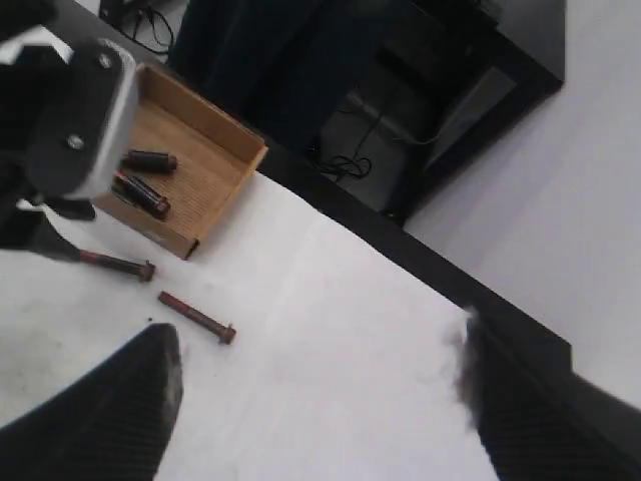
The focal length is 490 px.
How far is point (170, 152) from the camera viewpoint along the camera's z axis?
0.520 metres

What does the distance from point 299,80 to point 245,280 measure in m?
0.796

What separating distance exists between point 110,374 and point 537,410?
76mm

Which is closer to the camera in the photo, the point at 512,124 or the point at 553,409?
the point at 553,409

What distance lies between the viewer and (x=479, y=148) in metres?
1.394

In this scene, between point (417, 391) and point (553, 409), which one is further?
point (417, 391)

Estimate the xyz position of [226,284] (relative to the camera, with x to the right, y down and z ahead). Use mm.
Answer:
(-90, 64, 471)

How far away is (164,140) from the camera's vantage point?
525 mm

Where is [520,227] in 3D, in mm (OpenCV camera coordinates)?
(391, 21, 967)

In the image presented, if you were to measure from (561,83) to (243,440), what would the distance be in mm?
1126

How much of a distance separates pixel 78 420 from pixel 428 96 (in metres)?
2.308

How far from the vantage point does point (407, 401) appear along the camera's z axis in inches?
19.41

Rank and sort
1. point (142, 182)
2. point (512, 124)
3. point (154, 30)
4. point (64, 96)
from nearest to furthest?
point (64, 96), point (142, 182), point (512, 124), point (154, 30)

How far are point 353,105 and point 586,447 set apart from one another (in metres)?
1.968

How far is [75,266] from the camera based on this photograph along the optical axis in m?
0.415

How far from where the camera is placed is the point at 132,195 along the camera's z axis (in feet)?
1.516

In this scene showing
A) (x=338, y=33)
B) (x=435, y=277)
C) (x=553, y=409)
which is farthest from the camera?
(x=338, y=33)

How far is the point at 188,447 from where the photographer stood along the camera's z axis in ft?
1.251

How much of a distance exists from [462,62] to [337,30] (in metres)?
1.350

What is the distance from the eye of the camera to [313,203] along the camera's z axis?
582 millimetres

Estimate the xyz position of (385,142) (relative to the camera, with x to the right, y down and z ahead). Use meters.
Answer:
(0.254, -0.295, 1.943)

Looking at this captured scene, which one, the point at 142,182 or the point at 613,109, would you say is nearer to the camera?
the point at 142,182

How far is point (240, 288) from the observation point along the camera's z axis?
47.5 cm
